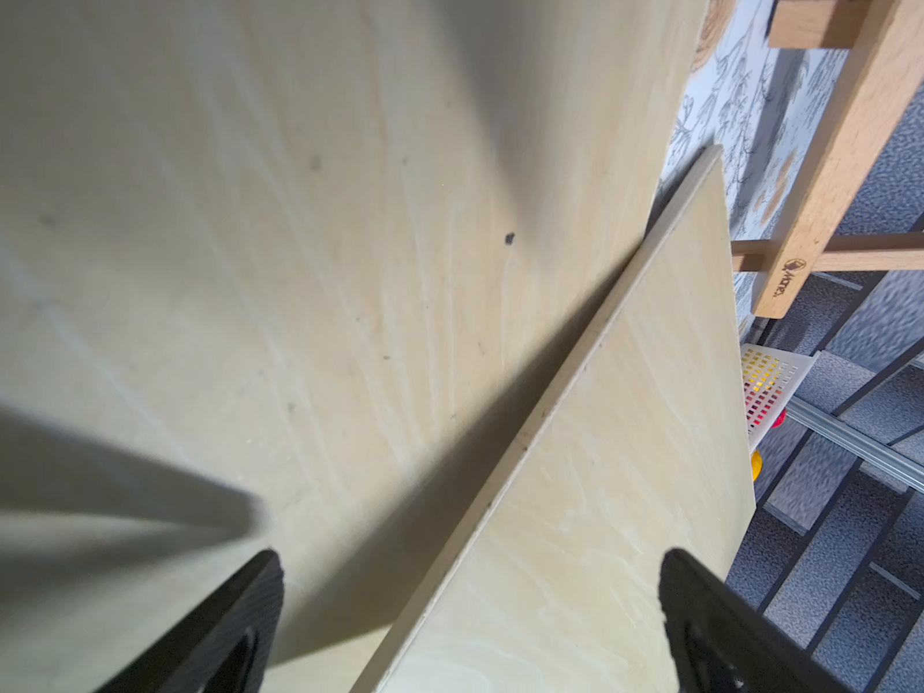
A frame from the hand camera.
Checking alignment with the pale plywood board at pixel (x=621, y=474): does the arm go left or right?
right
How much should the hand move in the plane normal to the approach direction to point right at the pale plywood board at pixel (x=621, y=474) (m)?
right 0.076 m / down 0.054 m
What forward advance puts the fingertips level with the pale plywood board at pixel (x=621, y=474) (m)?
about 0.083 m
